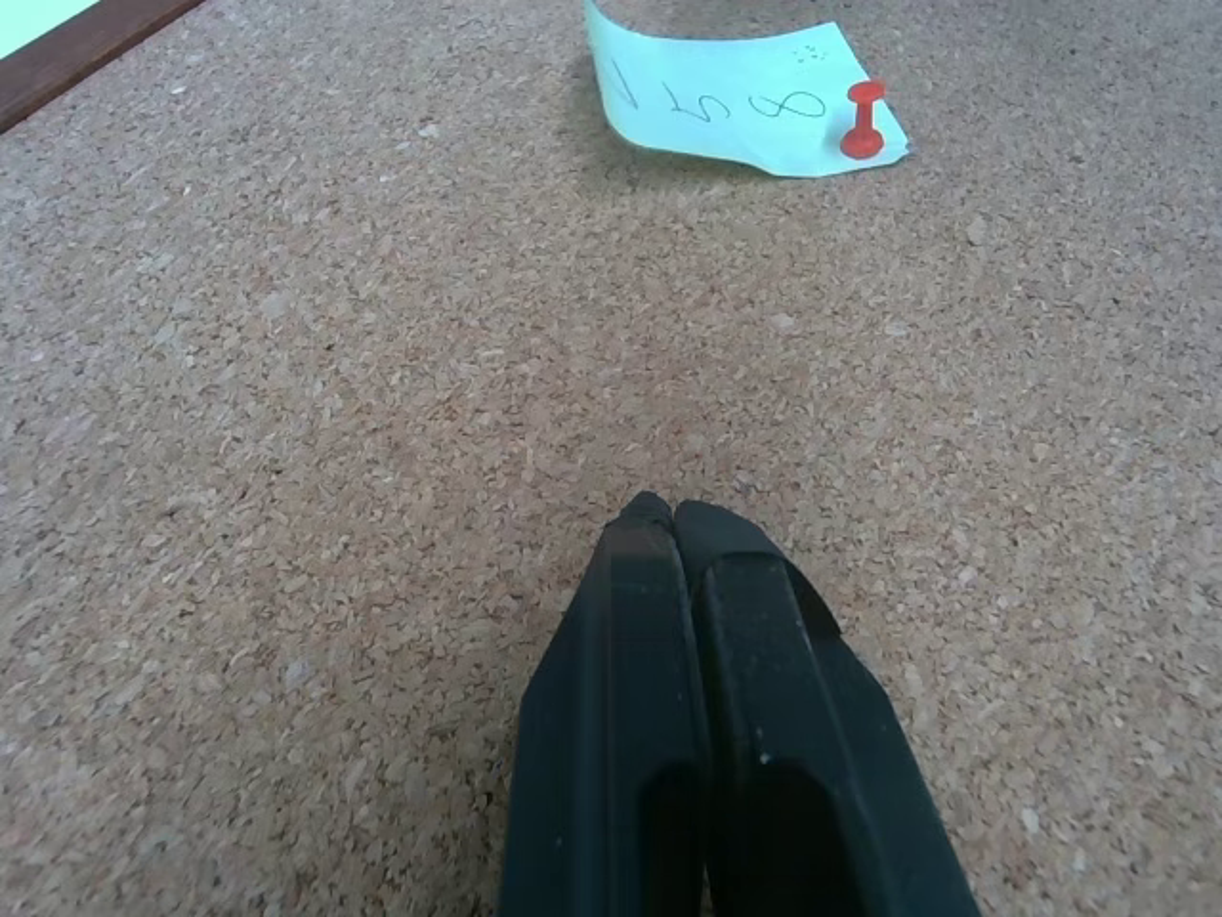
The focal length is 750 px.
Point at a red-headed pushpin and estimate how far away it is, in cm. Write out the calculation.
Pixel: (863, 119)
Edge pixels: (861, 157), (864, 81)
Apparent size = √((864 − 861)² + (157 − 81)²) = 76 px
Real size ≈ 1.4 cm
Depth = focal length × real size / apparent size = 750 × 1.4 / 76 = 13.8 cm
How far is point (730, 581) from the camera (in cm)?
7.7
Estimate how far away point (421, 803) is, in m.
0.087
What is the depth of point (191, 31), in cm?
17.4
